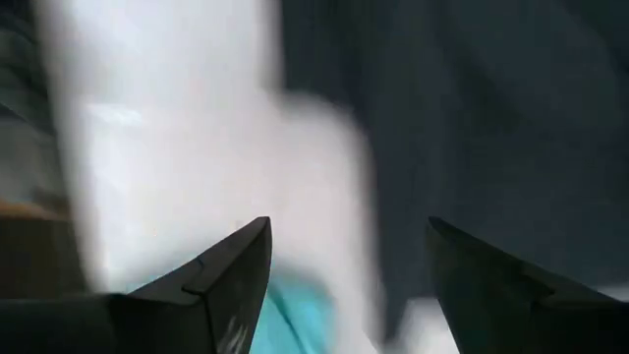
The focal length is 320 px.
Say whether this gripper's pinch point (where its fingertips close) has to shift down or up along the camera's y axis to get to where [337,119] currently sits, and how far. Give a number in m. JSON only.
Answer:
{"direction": "up", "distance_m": 0.066}

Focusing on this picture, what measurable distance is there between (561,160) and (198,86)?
0.298 meters

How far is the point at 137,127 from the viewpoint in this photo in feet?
0.898

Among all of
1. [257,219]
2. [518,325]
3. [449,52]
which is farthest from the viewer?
[449,52]

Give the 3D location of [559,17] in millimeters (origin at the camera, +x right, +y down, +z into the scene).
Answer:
(166, -110, 215)

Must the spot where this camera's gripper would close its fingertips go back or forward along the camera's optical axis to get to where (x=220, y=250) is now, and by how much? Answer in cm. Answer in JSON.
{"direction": "back", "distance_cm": 3.2}

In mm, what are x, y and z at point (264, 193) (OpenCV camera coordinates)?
(-44, 13, 279)

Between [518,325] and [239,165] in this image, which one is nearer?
[518,325]

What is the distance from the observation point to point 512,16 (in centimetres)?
21.9

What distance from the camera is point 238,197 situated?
0.282m

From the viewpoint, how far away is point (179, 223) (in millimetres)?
293

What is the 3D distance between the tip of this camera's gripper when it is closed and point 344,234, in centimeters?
17.7

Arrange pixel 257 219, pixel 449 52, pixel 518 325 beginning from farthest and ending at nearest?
pixel 449 52 > pixel 257 219 > pixel 518 325

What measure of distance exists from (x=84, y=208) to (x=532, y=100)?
0.391 meters

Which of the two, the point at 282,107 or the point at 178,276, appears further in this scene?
the point at 282,107

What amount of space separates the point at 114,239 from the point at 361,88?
266 millimetres

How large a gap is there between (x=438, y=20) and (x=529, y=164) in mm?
135

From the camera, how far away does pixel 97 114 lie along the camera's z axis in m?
0.272

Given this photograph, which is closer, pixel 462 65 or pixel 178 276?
pixel 178 276

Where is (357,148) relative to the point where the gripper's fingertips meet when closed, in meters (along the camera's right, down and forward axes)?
(0.023, -0.043, 0.154)

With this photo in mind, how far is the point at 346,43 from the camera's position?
0.793 ft

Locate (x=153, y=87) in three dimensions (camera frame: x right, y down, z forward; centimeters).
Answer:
(-13.5, -7.6, 26.4)

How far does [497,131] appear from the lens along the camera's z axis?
0.802 feet

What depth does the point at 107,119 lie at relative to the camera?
27.3 cm

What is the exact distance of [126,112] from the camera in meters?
0.271

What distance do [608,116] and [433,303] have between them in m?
0.203

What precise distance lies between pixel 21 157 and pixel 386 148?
33.0 cm
